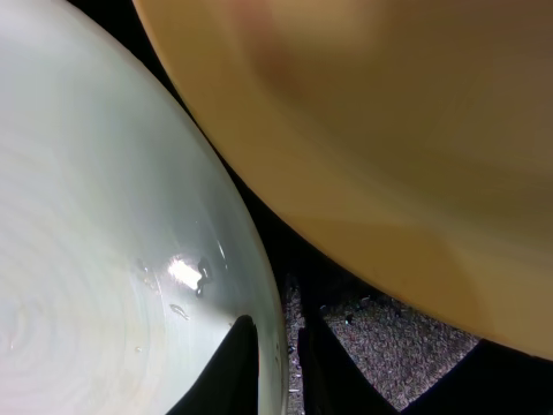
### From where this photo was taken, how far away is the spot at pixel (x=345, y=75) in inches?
3.1 inches

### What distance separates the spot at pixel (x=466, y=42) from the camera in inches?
2.9 inches

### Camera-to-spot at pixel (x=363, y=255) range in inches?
2.9 inches

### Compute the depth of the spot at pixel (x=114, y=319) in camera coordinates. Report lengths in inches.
3.9 inches

